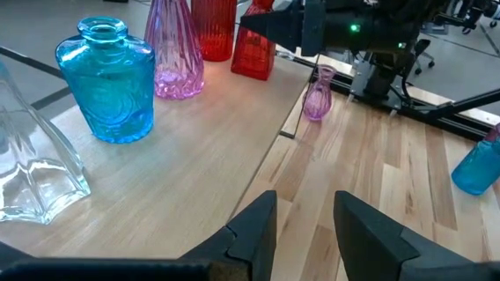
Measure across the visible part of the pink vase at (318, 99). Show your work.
Physical size ≈ 11.2 cm
Endpoints: (313, 120), (327, 65)
Size in the image = √((327 − 313)² + (120 − 65)²) = 57 px
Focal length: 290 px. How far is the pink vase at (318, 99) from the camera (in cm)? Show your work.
Depth = focal length × physical size ÷ size in the image = 290 × 11.2 ÷ 57 = 57.0 cm
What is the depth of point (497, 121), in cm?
76.3
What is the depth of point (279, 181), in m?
0.464
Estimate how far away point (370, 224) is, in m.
0.077
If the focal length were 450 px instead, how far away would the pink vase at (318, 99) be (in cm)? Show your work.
Depth = focal length × physical size ÷ size in the image = 450 × 11.2 ÷ 57 = 88.4 cm
